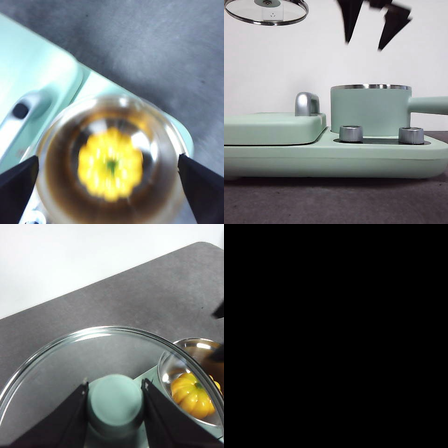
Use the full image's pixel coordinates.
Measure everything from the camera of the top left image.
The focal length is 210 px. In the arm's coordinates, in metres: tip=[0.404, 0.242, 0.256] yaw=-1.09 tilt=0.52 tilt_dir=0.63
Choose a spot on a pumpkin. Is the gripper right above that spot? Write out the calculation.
Pumpkin: pixel (110, 164)
Going straight down, the gripper lands at: (116, 152)
Offset right in the image ≈ -0.007 m
Offset up in the image ≈ -0.013 m
Image right, in the arm's axes = (cos(yaw), sin(yaw)) = (cos(-1.09), sin(-1.09)) = (0.462, -0.887)
Image up, in the arm's axes = (-sin(yaw), cos(yaw)) = (0.887, 0.462)
Move = offset right × image right + offset up × image up = -0.007 × (0.462, -0.887) + (-0.013) × (0.887, 0.462) = (-0.015, 0.000) m
New position = tip + move = (0.404, 0.242) + (-0.015, 0.000) = (0.389, 0.242) m
Length of the move = √((-0.015)² + 0.000²) = 0.015 m
Lined up (within 0.02 m)? 0.015 < 0.02, so yes
